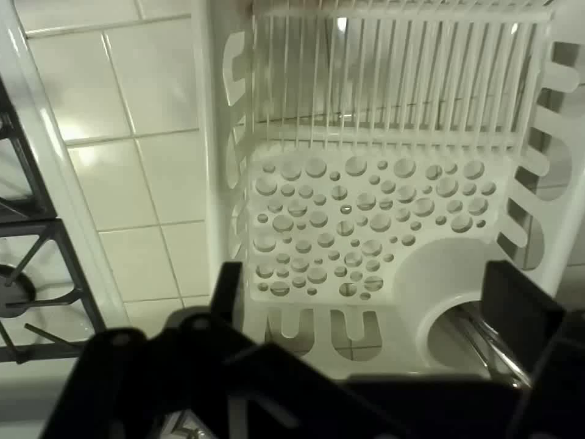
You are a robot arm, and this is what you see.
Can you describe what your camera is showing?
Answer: A white plastic dish rack sits on a white tiled counter beside a stove, with my dark gripper in the foreground.
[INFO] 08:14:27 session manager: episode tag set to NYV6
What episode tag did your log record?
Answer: NYV6
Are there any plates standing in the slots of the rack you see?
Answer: No, there are no plates in the slots.
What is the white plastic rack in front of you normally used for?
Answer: Drying washed dishes
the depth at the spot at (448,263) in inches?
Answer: 19.8
